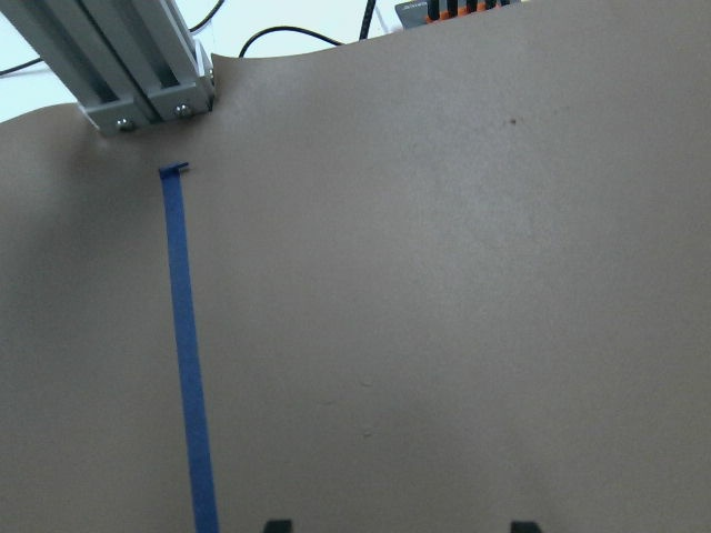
Input: Q: distance between the surface at 377,150 and the surface at 679,74? In centimetres, please. No need to be exact.
Output: 17
Input: How far is the surface at 448,176 from where the picture was taken? In centimetres, please. No need to be exact.
Output: 27
Input: what is distance of the surface at 314,79 to the camera
In centimetres, please. No need to be exact.
Output: 29
Input: What's the depth to the surface at 243,60? In centimetres, please. No need to be exact.
Output: 30
Input: depth from camera for the surface at 463,66
In centimetres, please. No need to be exact.
Output: 29
Input: Now determine: the surface at 679,74 or the surface at 36,400, which is farther from the camera?
Output: surface at 679,74
Input: How far is the surface at 377,150 from where the picture was taken? In centimetres, please. No need to be exact.
Output: 28
Input: What is the distance between the surface at 448,176 and the surface at 243,60, measured point to point? In centimetres, please. No need to be exact.
Output: 14
